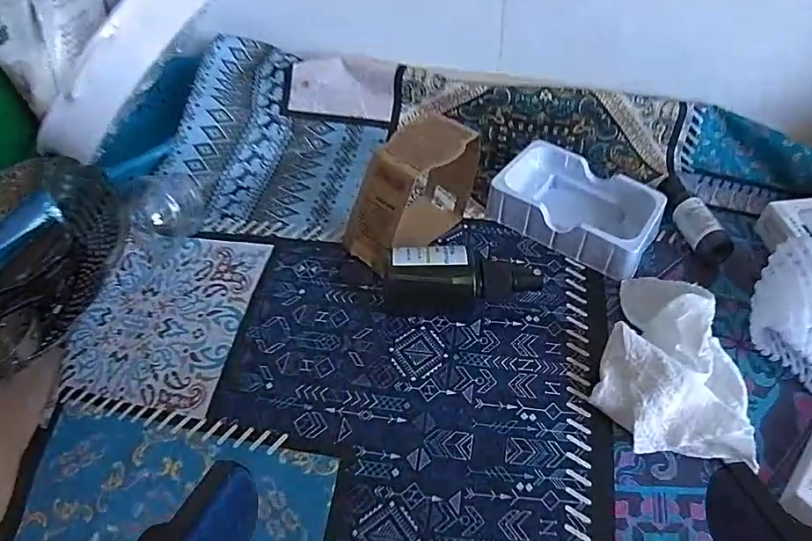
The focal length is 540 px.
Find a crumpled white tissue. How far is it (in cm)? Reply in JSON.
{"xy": [673, 377], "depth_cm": 26.7}
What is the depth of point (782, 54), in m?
0.343
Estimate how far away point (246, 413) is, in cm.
27.6
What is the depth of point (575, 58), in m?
0.379
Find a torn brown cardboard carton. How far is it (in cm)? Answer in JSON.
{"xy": [413, 193], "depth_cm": 32.2}
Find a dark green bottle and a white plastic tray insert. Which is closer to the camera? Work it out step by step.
Dark green bottle: at (453, 281), depth: about 30.2 cm
White plastic tray insert: at (576, 206), depth: about 37.7 cm
Compare the depths: 30.2 < 37.7
Closer: dark green bottle
